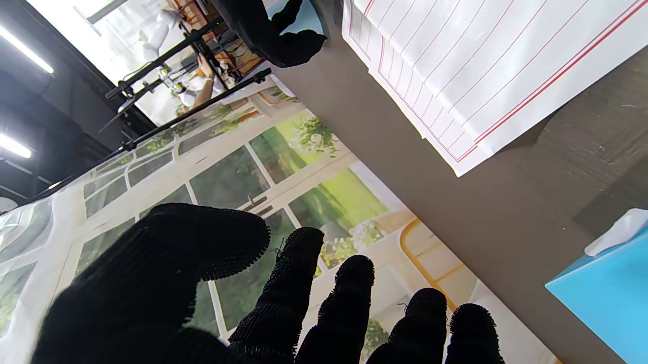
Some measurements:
Let me check the distance from point (408, 192) to point (595, 96). In centimetres, please. Tell me briefly.
Roughly 37.4 cm in a straight line.
Camera distance of point (408, 192) in centimetres? Tell me briefly.
Somewhere near 52.4 cm.
the depth at point (350, 27) in centimetres? Tell me briefly.
34.9 cm.
How much farther into the scene does point (14, 88) lie than point (628, 169) in centimetres? Tell me briefly.
By about 253.6 cm.
Point (595, 96) is how far from the camera in centimetres? Tell me briefly.
The camera is 15.4 cm from point (595, 96).
I'd like to know the distance between point (158, 73) and point (324, 105). In centimetres, please. Tell me briefly.
179.6 cm or so.
Can you see whether point (324, 105) or point (158, 73) is farther from the camera? Tell me briefly.
It's point (158, 73).
